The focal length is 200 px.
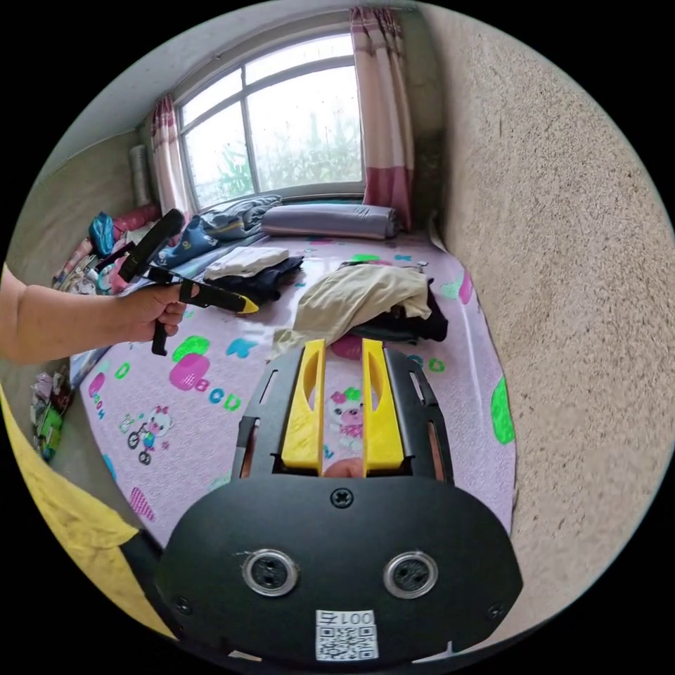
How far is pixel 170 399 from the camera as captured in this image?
45.7 cm

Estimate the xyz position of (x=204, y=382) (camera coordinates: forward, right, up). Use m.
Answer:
(0.501, -0.400, -0.113)

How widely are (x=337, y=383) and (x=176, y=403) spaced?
1.576 ft

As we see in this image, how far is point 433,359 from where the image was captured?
20.08 inches

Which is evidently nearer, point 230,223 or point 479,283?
point 479,283

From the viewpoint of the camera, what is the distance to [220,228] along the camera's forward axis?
4.047 feet

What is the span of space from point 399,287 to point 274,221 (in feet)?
4.25

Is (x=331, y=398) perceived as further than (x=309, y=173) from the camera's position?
No

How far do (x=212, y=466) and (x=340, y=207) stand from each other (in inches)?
58.71

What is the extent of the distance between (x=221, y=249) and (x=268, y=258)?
0.83 m

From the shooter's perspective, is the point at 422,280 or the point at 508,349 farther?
the point at 422,280

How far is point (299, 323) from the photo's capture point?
579 millimetres

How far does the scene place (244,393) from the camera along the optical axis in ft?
1.57

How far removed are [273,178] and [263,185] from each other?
0.15 m

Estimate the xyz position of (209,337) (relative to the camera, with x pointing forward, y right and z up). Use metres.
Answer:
(0.631, -0.472, 0.024)

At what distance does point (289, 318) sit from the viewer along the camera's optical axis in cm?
68.0

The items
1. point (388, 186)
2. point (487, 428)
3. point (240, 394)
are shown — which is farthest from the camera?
point (388, 186)

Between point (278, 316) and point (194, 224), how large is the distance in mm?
1238

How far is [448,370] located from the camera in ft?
1.58

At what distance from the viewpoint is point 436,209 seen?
119.1 cm

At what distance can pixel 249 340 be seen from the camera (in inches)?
24.19

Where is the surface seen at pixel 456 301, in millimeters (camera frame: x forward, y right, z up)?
(651, 436, 158)

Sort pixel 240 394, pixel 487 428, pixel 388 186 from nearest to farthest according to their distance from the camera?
pixel 487 428 < pixel 240 394 < pixel 388 186
